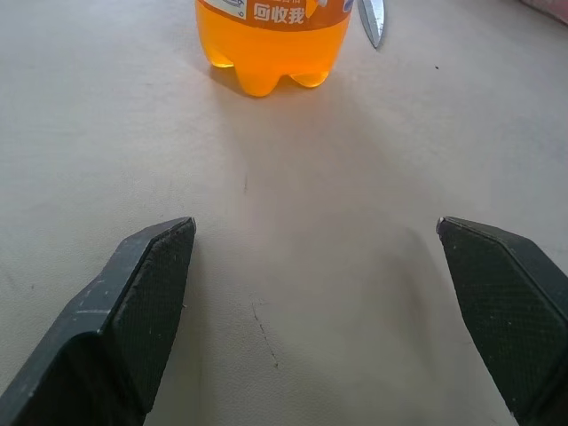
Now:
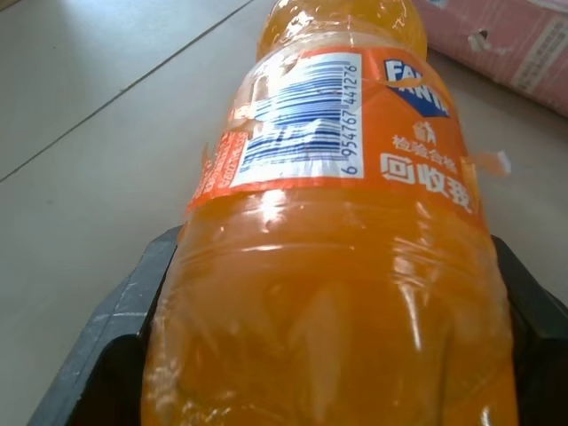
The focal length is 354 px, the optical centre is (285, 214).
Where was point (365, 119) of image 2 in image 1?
out of view
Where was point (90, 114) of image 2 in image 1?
out of view
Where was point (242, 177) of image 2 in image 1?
out of view
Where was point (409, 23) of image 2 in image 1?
out of view
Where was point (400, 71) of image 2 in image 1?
out of view
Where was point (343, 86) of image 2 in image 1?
out of view
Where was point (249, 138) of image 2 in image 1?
out of view
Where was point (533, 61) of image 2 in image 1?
out of view
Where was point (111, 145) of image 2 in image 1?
out of view
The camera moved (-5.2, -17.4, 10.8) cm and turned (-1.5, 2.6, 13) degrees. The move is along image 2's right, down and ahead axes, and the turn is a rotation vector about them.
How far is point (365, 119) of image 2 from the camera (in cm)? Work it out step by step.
Match in image 1: out of view, so can't triangulate
Depth ≈ 6.2 cm
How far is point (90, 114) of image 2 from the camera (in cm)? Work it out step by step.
Match in image 1: out of view, so can't triangulate
Depth ≈ 13.9 cm
